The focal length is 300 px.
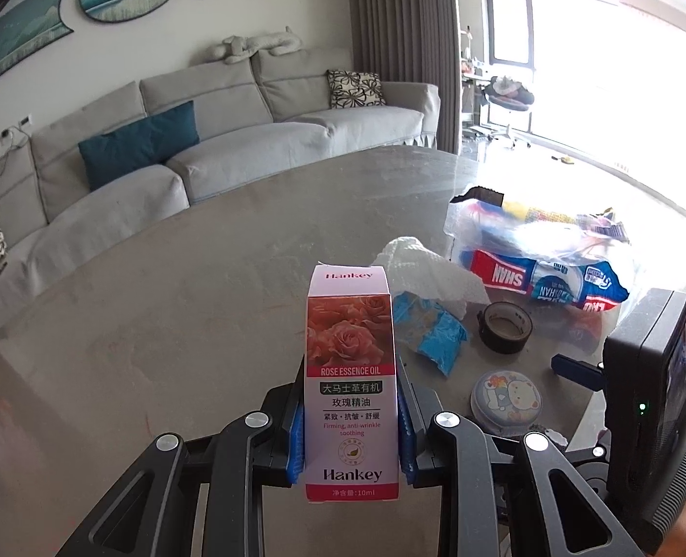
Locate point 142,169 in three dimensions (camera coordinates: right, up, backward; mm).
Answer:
(-954, 531, -1126)

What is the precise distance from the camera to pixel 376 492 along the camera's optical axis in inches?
2.86

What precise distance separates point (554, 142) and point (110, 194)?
422.7 centimetres

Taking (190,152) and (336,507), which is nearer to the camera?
(336,507)

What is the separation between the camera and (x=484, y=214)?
0.800 feet

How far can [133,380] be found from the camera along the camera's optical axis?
23.2cm

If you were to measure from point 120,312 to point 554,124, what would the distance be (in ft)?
13.921

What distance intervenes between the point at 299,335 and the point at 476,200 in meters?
0.203

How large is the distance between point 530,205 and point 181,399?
1.193 feet

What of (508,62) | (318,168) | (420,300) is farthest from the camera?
(508,62)

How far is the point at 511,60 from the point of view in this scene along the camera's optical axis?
2.596 m

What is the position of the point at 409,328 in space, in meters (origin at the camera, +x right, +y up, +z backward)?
(0.056, -0.042, -0.248)

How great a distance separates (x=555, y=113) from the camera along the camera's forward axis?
2.578 m

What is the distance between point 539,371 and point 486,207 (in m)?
0.152

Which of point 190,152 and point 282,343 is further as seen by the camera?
point 190,152

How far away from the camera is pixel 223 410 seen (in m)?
0.210

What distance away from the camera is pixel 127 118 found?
1178 mm

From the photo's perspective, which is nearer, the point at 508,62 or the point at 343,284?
the point at 343,284

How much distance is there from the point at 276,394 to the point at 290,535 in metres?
0.128

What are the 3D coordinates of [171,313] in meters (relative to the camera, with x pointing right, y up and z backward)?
(-0.201, -0.039, -0.308)

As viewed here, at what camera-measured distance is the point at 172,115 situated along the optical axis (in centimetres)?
120.7

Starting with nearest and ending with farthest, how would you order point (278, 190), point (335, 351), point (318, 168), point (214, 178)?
point (335, 351)
point (278, 190)
point (318, 168)
point (214, 178)

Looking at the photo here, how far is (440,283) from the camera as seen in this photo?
0.258 meters
